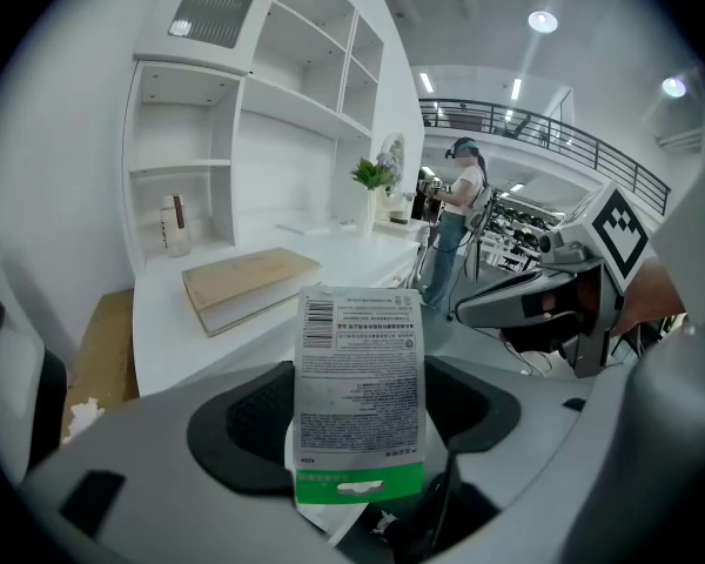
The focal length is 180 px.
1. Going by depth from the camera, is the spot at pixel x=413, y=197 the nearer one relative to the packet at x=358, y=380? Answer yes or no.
No.
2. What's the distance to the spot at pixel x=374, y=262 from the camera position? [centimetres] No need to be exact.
It's roughly 51 centimetres from the lens.
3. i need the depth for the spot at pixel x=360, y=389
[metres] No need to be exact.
Its depth is about 0.09 metres.
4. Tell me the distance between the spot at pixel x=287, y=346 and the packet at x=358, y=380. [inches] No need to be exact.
9 inches or so.
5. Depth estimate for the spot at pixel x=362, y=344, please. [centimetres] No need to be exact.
Around 10 centimetres.
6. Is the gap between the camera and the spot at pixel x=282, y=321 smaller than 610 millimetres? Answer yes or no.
Yes.
